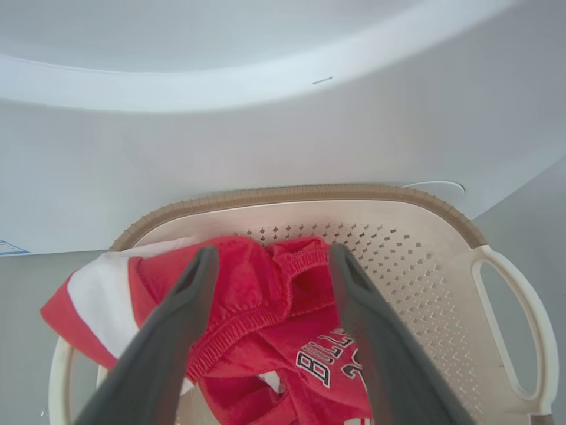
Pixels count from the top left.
From the look of it, the basket seen at x=425, y=235 is 9.6 in from the camera.
The spot at x=542, y=67 appears at a camera distance of 7.0 in.
In this image, the depth of the clothes seen at x=262, y=306 is roughly 8.5 in.
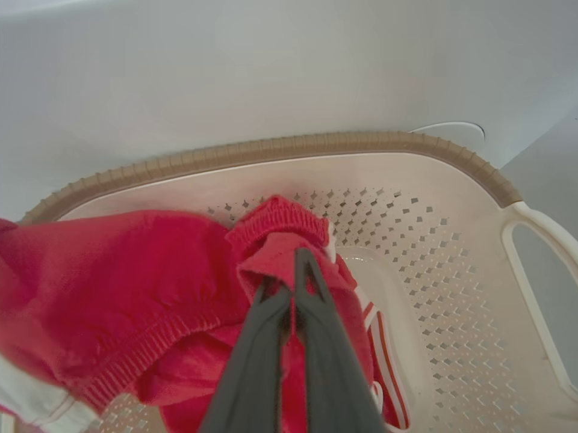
From the look of it, the bunched ribbed hem seen at x=165, y=343 is 6.0 in from the camera.
The clothes seen at x=118, y=282 appear at a camera distance of 6.2 in.
In this image, the depth of the spot at x=111, y=258 is roughly 6.3 in.
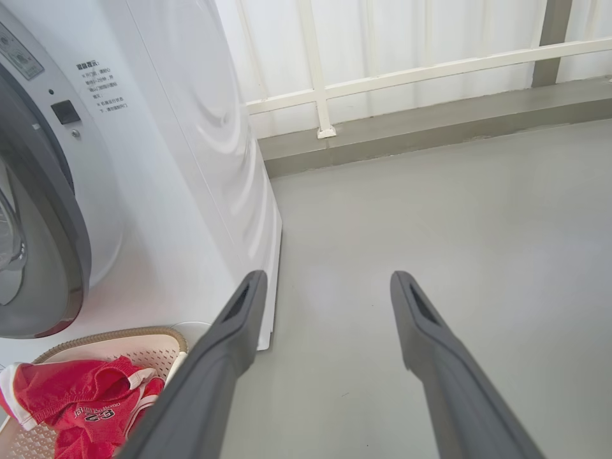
From the look of it, the washing machine seen at x=197, y=127 is 18.1 in from the camera.
The spot at x=472, y=291 appears at a camera distance of 25.0 in.
In this image, the depth of the spot at x=393, y=215 is roughly 36.1 in.
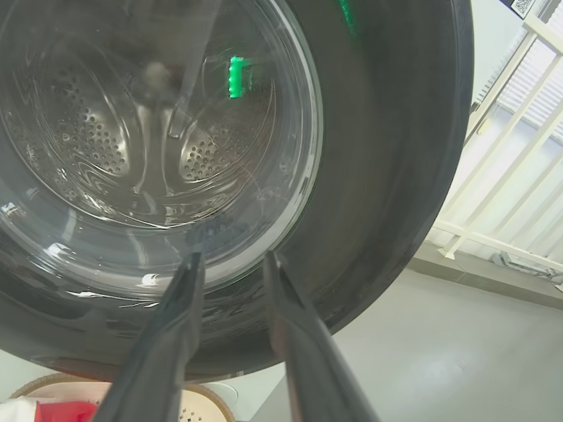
From the look of it, the spot at x=97, y=246 is 13.1 in from the camera.
The spot at x=491, y=359 appears at a camera distance of 50.4 in.
In this image, the depth of the spot at x=222, y=241 is roughly 14.2 in.
